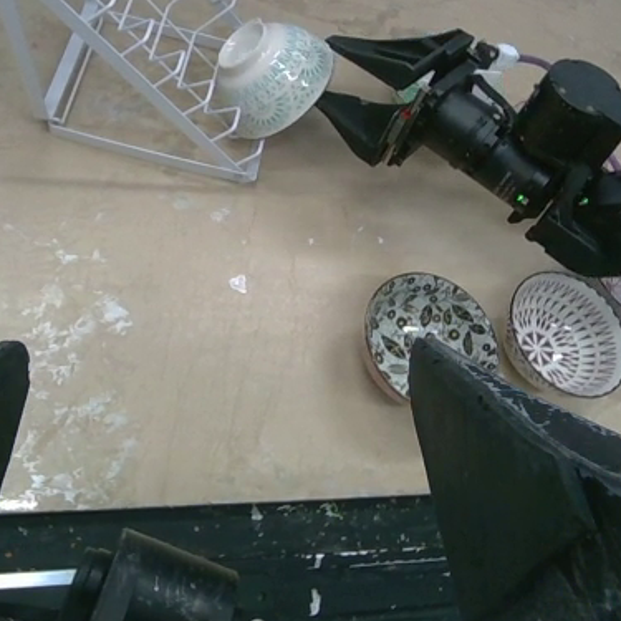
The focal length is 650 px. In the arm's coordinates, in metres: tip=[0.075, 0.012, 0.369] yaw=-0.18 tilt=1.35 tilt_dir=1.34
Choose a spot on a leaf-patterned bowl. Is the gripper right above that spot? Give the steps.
Leaf-patterned bowl: pixel (416, 305)
Spot straight below the gripper: (122, 524)
Gap right in the picture ≈ 0.235 m
Gap up in the picture ≈ 0.179 m
Picture right, in the arm's axes = (cos(yaw), sin(yaw)) = (cos(-0.18), sin(-0.18)) = (0.984, -0.179)
Picture up, in the arm's axes = (-sin(yaw), cos(yaw)) = (0.179, 0.984)
Move = gap right * picture right + gap up * picture up = 0.235 * (0.984, -0.179) + 0.179 * (0.179, 0.984) = (0.263, 0.134) m
Target = tip + move = (0.075, 0.012) + (0.263, 0.134) = (0.338, 0.146) m
Distance to move = sqrt(0.263^2 + 0.134^2) = 0.295 m
Lined up (within 0.02 m)? 0.295 >= 0.02, so no
